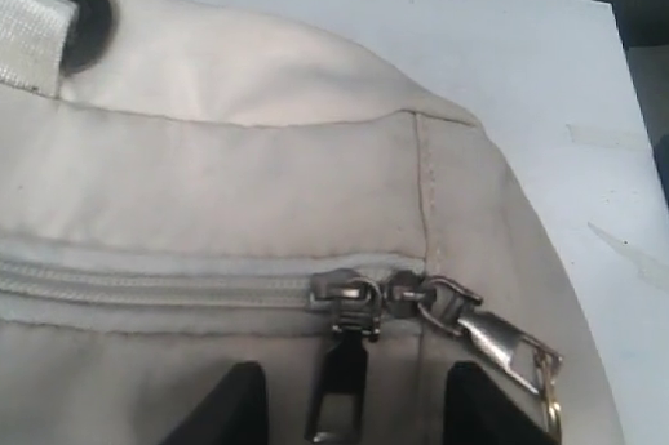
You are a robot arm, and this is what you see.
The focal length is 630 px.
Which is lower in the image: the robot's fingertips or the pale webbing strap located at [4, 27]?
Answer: the robot's fingertips
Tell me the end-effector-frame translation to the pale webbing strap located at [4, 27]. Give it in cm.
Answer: 6.9cm to the left, 6.6cm up, 3.1cm forward
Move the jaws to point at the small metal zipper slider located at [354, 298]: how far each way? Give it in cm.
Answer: 0.1cm to the left, 1.8cm up
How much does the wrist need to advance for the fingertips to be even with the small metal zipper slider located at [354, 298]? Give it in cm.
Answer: approx. 0.9cm
